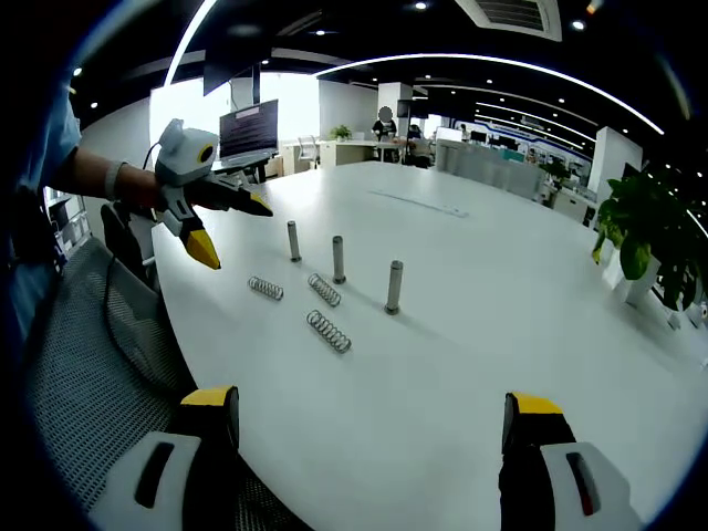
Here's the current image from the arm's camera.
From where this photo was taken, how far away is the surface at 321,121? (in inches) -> 159.2 inches
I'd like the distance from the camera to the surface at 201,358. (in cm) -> 18.2 centimeters
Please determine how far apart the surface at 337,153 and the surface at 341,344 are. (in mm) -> 3862 millimeters
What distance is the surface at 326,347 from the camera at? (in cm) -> 20.8 centimeters
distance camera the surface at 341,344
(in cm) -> 20.3 centimeters
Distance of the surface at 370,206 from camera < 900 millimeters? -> yes
